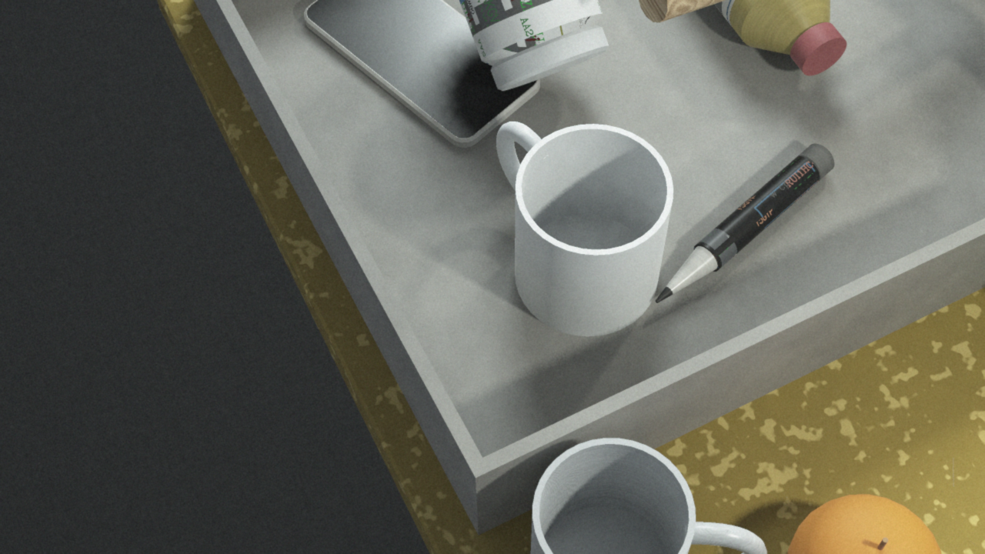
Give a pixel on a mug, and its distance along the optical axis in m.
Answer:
(586, 211), 0.801 m

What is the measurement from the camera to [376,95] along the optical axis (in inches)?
33.56

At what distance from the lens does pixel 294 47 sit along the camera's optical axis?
2.859 ft

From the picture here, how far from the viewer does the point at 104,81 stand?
6.599ft

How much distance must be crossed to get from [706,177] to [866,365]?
143 mm

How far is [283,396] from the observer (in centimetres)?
175.8

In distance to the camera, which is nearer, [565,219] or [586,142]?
[586,142]

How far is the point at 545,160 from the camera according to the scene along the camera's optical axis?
0.74 metres

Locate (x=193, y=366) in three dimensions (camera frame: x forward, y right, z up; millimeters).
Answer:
(1780, -375, -112)

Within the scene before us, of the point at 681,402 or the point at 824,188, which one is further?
the point at 824,188

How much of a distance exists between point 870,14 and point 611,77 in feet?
0.56

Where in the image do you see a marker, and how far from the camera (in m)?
(752, 217), 0.784 m

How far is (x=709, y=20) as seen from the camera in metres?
0.88

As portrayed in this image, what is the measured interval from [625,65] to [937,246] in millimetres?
236

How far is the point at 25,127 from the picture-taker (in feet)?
6.47

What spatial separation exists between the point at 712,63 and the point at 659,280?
158mm

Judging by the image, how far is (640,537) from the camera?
2.326 ft

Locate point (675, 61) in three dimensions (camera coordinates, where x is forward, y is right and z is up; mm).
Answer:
(863, 111, 131)

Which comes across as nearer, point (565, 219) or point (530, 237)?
point (530, 237)
